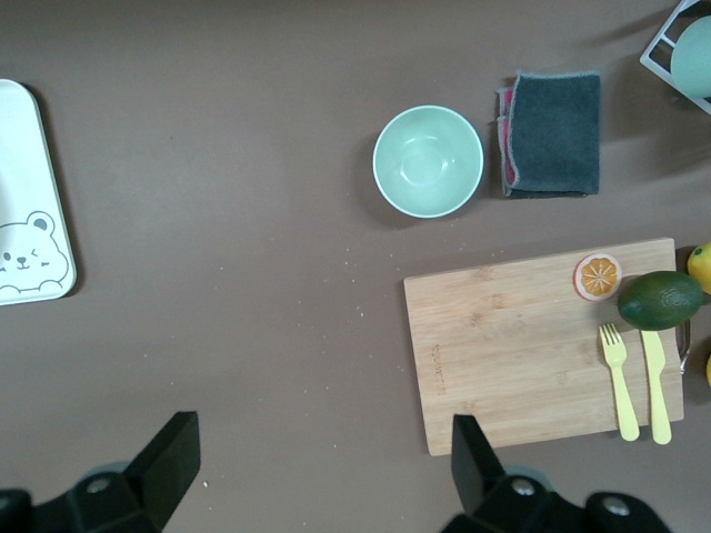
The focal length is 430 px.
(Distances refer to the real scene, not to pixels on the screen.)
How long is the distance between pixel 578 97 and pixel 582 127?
35 millimetres

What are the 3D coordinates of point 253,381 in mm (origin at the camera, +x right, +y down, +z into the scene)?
(-138, 150, 568)

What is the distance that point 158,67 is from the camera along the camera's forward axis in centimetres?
51.8

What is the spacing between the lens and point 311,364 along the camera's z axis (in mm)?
563

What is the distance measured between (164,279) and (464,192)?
0.39 m

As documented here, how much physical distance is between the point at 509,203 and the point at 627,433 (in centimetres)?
33.3

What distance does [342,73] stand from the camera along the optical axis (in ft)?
1.69

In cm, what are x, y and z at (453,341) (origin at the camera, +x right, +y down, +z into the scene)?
(12.0, 9.2, 54.0)

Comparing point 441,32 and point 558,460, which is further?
point 558,460

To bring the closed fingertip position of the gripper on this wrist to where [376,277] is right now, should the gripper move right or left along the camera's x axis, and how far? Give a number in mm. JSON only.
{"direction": "right", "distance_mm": 33}

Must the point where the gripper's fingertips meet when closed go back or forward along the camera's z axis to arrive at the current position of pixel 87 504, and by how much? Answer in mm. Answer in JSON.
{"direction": "back", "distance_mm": 66}

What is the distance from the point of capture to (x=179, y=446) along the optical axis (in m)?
0.13

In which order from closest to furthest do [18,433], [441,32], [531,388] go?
[441,32] → [531,388] → [18,433]

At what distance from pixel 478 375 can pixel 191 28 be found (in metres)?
0.55

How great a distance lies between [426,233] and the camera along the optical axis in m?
0.54

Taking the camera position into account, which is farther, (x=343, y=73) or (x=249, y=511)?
(x=249, y=511)

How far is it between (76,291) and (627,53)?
0.75 m

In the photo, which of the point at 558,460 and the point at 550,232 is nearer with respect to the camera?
the point at 550,232

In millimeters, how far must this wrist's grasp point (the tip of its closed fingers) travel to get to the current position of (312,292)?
391

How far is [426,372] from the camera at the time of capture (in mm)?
547

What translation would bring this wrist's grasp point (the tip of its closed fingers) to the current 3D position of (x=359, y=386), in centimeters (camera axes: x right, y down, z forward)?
(1.2, 9.6, 40.2)

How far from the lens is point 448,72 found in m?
0.51

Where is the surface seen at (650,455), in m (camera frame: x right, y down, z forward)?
(0.390, 0.251, 0.569)

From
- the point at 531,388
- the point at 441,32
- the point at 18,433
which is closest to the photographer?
the point at 441,32

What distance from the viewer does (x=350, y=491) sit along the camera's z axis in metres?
0.59

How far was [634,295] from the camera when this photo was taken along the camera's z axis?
48.4cm

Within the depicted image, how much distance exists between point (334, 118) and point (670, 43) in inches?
15.63
